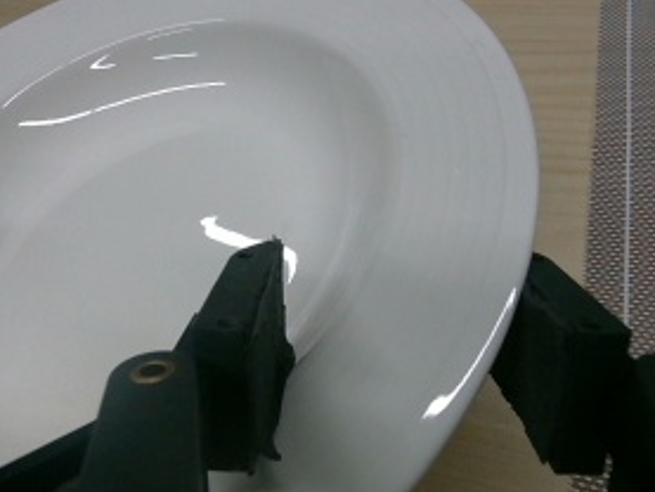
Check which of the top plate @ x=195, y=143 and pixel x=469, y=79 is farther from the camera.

the top plate @ x=195, y=143

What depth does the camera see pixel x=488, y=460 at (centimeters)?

14.6 centimeters

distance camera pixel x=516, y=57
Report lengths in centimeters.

24.2 centimeters

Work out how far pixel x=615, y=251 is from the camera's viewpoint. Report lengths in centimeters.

17.3 centimeters

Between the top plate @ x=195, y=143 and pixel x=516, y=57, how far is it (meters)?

0.162 meters

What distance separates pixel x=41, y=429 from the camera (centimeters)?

12.5 centimeters

